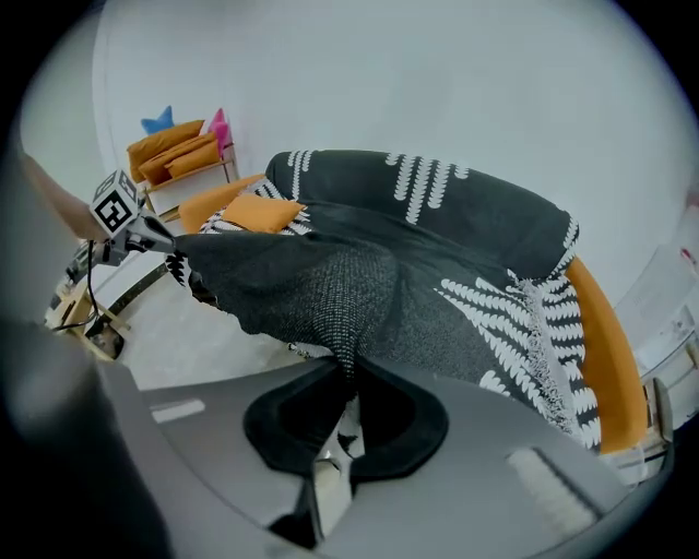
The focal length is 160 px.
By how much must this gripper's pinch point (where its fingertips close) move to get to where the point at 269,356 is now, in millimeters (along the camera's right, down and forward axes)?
(-348, 285, 507)

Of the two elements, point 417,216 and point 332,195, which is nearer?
point 417,216

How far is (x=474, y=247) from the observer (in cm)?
50.1

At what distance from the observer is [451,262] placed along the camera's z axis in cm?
46.0

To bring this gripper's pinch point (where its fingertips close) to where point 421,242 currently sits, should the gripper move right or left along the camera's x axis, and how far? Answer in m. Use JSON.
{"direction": "right", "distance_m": 0.247}

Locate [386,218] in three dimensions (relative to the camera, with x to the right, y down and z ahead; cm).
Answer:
(13.1, -23.1, 63.1)

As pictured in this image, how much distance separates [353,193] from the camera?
674mm

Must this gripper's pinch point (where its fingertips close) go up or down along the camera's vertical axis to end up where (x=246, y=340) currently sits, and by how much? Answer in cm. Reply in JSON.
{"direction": "down", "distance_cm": 24.1}

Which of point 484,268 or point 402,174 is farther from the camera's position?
point 402,174

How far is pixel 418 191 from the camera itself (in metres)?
0.54

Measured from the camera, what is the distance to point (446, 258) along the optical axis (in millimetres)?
482

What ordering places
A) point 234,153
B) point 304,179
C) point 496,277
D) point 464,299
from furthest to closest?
point 234,153 → point 304,179 → point 496,277 → point 464,299

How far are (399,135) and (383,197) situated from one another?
0.26m

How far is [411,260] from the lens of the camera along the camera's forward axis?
470 millimetres

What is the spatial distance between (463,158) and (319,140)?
2.220ft

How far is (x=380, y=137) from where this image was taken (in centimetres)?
55.8

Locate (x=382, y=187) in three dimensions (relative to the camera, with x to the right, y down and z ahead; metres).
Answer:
(0.117, -0.355, 0.603)

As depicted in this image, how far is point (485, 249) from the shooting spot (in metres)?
0.48

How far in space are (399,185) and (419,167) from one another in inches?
3.95

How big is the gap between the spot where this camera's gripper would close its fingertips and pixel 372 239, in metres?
0.51

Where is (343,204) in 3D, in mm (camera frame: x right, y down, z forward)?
(-45, -330, 719)

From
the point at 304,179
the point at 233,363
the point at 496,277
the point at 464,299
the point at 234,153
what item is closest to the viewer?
the point at 464,299

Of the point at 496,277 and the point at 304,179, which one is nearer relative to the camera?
the point at 496,277

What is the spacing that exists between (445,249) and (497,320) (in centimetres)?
30.1

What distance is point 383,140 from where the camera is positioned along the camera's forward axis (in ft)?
1.84

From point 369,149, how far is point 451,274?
2.020 ft

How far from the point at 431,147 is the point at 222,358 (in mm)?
1230
